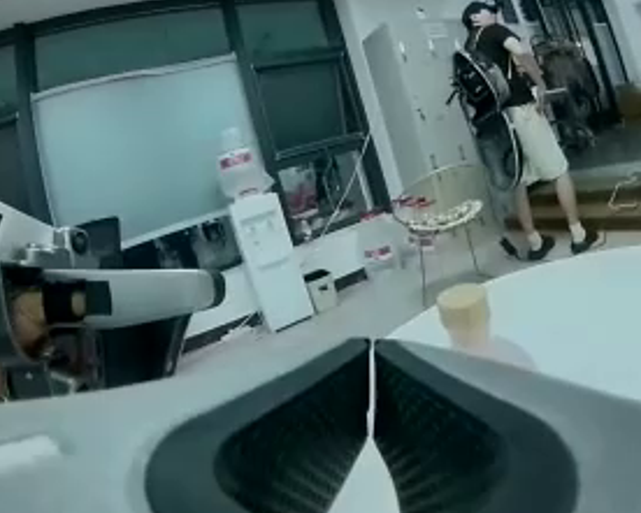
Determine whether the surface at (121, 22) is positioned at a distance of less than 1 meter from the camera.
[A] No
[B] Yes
A
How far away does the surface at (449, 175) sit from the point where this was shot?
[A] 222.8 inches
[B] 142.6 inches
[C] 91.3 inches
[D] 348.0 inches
C
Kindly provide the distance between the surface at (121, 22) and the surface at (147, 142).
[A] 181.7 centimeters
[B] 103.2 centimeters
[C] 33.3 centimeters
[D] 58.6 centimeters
B
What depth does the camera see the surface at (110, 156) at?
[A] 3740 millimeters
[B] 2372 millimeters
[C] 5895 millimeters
B
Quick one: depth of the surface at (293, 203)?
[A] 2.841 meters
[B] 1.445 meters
A
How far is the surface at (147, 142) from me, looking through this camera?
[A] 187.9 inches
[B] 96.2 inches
B
